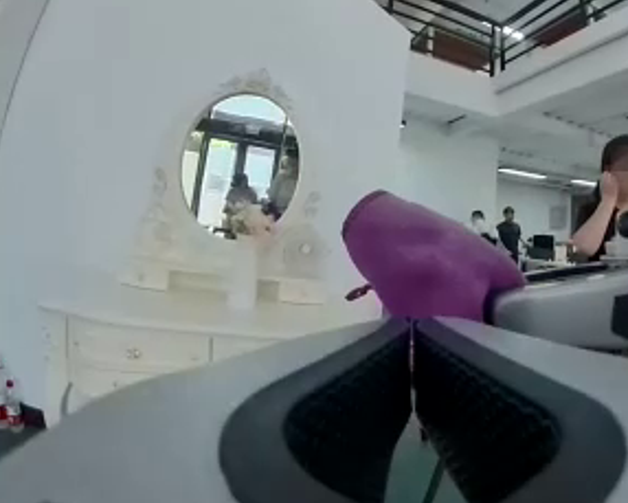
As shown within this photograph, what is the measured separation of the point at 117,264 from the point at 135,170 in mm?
336

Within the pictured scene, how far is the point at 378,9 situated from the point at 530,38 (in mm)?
2658

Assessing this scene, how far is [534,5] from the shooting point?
2.348 metres

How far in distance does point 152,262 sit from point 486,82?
3.385m

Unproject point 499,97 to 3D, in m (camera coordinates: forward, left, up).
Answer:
(2.863, -1.932, 1.588)

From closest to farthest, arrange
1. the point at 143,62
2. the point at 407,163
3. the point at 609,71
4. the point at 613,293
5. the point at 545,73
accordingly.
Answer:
the point at 613,293, the point at 143,62, the point at 609,71, the point at 545,73, the point at 407,163

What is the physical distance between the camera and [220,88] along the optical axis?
1181mm

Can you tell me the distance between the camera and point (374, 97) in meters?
1.291

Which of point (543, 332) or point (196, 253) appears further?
point (196, 253)

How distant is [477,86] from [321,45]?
2.469 metres

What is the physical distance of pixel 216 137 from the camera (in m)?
1.249

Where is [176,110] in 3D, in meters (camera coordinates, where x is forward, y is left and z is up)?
(1.172, 0.531, 0.488)

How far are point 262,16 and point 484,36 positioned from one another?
3125 mm

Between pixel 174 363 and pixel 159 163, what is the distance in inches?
26.88

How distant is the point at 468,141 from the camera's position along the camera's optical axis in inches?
158.99

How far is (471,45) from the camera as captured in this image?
2.932m

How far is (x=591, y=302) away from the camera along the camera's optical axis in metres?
0.107

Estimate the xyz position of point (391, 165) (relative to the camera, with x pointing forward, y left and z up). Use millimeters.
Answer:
(1349, -322, 358)

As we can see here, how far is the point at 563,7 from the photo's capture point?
2.081 m

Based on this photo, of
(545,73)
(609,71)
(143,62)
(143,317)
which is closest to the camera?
(143,317)

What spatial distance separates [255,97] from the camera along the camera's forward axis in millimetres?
1238

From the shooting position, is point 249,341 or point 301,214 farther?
point 301,214

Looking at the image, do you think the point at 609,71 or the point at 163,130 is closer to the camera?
the point at 163,130
